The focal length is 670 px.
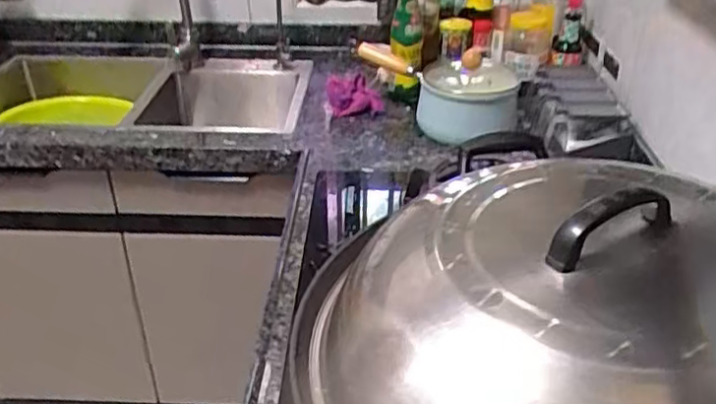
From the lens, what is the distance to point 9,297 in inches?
57.95

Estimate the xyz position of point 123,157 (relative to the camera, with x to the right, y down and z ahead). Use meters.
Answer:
(-0.447, -0.085, 1.267)

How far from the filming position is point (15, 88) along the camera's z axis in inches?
65.00

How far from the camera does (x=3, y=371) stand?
1.565 metres

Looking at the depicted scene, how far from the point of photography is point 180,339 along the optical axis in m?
1.552

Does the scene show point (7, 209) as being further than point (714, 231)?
Yes

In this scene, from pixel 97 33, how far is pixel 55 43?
0.366 feet

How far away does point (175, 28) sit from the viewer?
1.545 m

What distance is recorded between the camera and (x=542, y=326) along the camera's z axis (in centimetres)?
40.6

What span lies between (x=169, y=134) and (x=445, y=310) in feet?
3.075

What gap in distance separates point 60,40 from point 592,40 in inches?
50.07

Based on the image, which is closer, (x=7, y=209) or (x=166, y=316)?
(x=7, y=209)

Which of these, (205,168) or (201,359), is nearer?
(205,168)

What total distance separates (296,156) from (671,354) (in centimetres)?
90.0

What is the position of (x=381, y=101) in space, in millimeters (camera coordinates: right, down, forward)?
(50, -218, 1439)

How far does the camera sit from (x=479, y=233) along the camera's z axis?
51.1cm

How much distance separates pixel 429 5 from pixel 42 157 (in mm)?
951

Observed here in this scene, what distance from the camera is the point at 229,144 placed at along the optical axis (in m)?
1.267

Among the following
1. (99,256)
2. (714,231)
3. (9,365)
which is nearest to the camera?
(714,231)

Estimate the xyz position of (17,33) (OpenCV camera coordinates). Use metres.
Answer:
(-0.862, -0.424, 1.684)

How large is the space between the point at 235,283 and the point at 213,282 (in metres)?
0.048

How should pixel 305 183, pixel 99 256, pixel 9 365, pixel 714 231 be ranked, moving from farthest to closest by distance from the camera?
1. pixel 9 365
2. pixel 99 256
3. pixel 305 183
4. pixel 714 231

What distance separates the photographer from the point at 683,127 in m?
1.086
